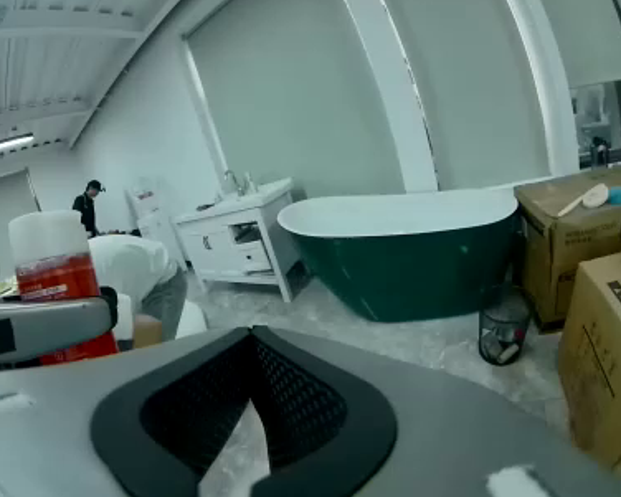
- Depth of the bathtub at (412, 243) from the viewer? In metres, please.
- 1.09 metres.
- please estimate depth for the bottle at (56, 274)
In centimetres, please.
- 11 centimetres.
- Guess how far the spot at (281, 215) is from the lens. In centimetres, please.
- 149 centimetres.
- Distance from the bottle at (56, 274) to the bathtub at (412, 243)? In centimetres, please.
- 114 centimetres.
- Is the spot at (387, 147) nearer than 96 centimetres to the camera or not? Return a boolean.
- False
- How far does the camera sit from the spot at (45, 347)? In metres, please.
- 0.09 metres.
